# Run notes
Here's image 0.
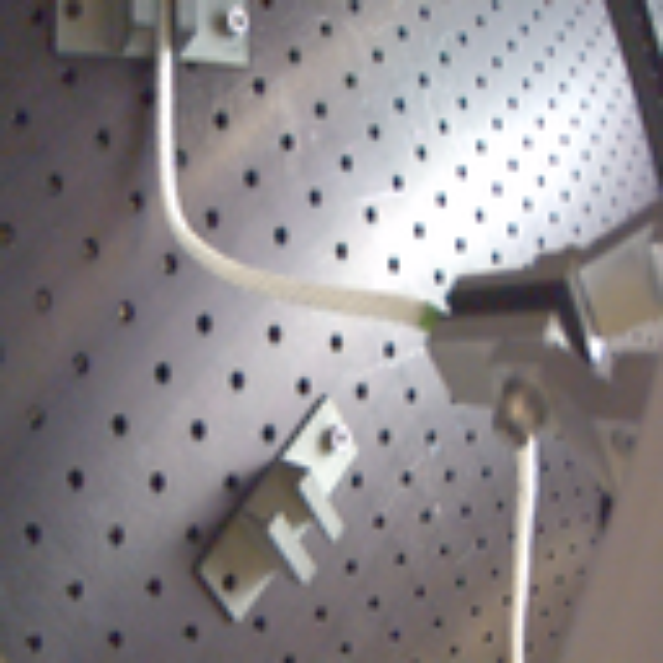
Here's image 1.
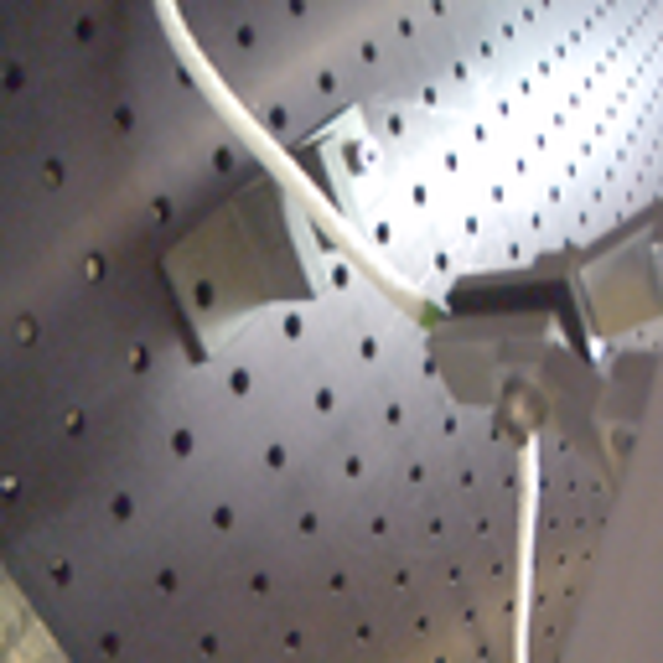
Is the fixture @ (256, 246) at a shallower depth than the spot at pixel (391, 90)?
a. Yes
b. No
a
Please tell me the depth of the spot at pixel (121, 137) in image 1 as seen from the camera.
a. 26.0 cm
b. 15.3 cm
b
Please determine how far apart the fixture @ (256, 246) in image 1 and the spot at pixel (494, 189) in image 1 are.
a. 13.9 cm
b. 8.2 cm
a
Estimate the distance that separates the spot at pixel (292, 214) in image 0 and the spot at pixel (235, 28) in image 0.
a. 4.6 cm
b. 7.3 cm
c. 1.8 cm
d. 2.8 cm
b
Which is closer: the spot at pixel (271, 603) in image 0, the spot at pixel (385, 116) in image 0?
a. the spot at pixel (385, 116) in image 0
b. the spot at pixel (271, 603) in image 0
b
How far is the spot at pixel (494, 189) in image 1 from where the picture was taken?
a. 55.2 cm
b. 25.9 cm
b
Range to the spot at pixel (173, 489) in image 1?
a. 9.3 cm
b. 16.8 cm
b
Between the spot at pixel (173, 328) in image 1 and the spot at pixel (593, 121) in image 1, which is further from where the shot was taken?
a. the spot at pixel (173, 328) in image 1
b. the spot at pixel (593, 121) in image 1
b
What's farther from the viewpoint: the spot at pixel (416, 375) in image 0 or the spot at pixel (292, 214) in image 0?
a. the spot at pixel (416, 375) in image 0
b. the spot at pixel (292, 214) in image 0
a
